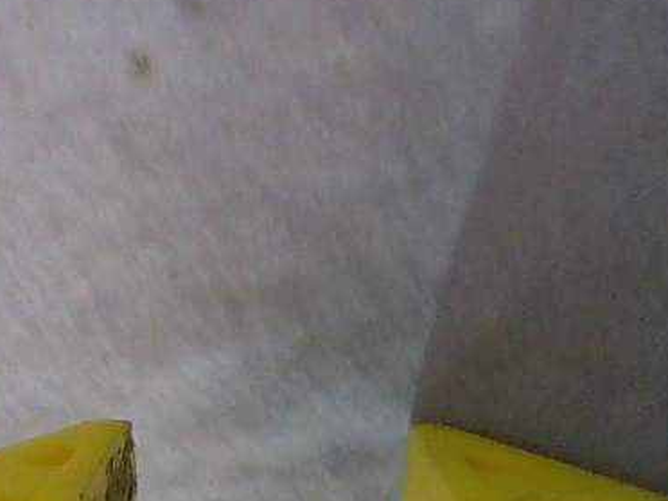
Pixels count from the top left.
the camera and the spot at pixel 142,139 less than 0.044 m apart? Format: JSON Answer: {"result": false}
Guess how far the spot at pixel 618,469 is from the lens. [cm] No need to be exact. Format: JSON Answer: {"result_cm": 9}
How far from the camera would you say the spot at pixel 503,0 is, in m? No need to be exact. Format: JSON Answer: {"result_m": 0.07}
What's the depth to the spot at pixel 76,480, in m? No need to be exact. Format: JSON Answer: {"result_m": 0.07}
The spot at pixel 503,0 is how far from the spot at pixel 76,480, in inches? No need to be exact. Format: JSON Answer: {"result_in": 3}
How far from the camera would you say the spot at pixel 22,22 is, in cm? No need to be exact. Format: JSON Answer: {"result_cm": 11}
